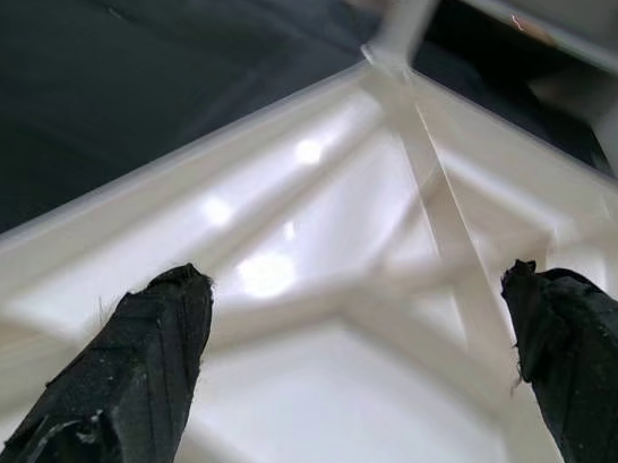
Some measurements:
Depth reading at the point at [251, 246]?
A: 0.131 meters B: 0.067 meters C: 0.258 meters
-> C
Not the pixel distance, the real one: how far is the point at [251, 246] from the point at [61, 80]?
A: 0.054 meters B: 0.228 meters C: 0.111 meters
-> B
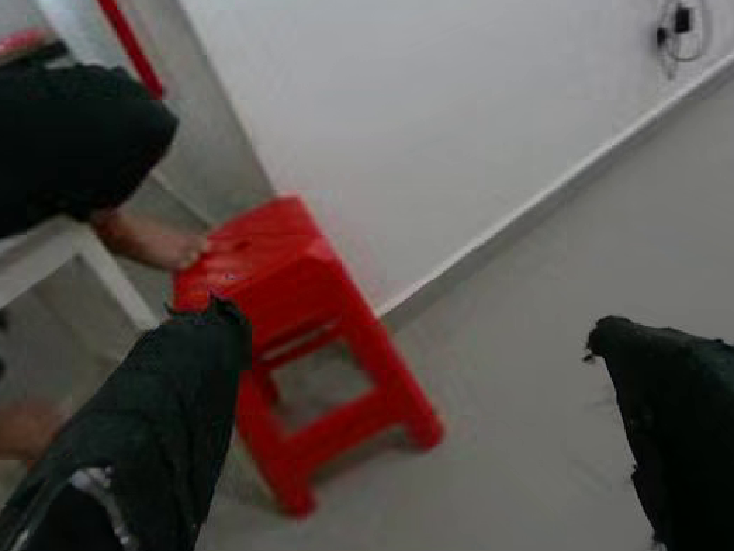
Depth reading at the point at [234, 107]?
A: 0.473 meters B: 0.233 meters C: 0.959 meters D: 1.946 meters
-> C
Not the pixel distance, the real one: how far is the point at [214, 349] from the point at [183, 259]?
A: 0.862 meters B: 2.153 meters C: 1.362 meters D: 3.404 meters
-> A
